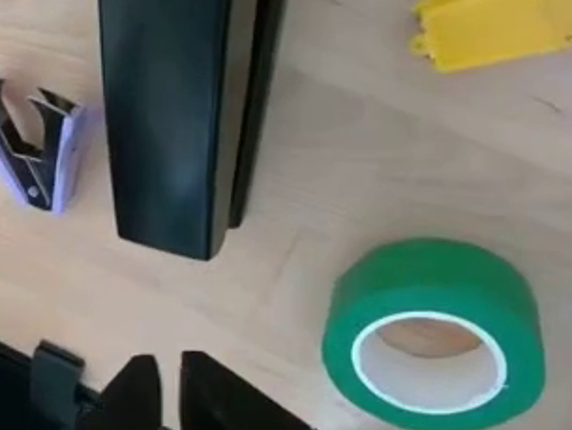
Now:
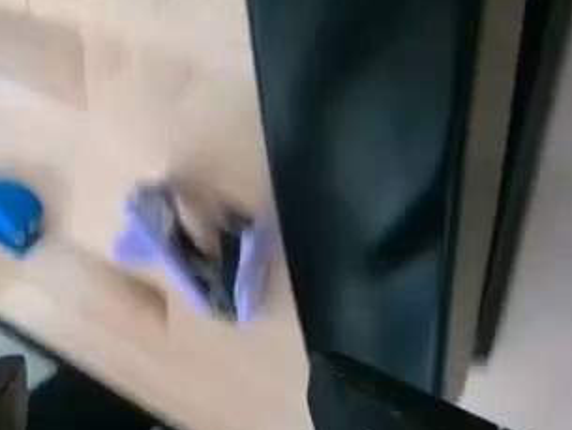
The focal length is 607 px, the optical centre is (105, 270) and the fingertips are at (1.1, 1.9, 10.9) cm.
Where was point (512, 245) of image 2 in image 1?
[256, 132]
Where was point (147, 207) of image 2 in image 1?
out of view
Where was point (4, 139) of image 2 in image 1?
out of view
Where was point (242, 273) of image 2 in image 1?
[61, 156]
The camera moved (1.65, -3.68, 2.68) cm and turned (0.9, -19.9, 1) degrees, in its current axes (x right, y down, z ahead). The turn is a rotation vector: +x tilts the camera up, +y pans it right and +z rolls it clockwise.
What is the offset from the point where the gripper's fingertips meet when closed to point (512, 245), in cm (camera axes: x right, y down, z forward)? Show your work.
Same point in image 1: (256, 132)
Lens distortion: small
With the camera's turn undone = (256, 132) rotated by (-0.9, 19.9, -1) degrees = (508, 115)
Parallax in y = 115 − 245 = -130 px
Pixels from centre = 115 − 270 = -155 px
Depth = (focal length × move down − pixels from centre × move ahead) / parallax = (607 × (-3.68) − (-155) × 2.68) / (-130) = (-2233.76 − (-415.4)) / (-130) = -1818.36 / (-130) = 14.0 cm
Right of the camera = (x − centre x) × depth / focal length = (512 − 105) × 14.0 / 607 = 9.4 cm
Down from the camera = (y − centre y) × depth / focal length = (245 − 270) × 14.0 / 607 = -0.6 cm
Offset = (right, down, depth) − fingertips = (9.4, -0.6, 14.0) − (1.1, 1.9, 10.9) = (8.3, -2.5, 3.1) cm
Would the fingertips close on that exact spot? no
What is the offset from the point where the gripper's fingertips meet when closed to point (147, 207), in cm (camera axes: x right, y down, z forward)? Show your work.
Same point in image 1: out of view, so can't triangulate
Estimated depth ≈ 18.0 cm
Right of the camera = (x − centre x) × depth / focal length = (147 − 105) × 18.0 / 607 = 1.2 cm
Down from the camera = (y − centre y) × depth / focal length = (207 − 270) × 18.0 / 607 = -1.9 cm
Offset = (right, down, depth) − fingertips = (1.2, -1.9, 18.0) − (1.1, 1.9, 10.9) = (0.1, -3.8, 7.1) cm
Would the fingertips close on that exact spot? no
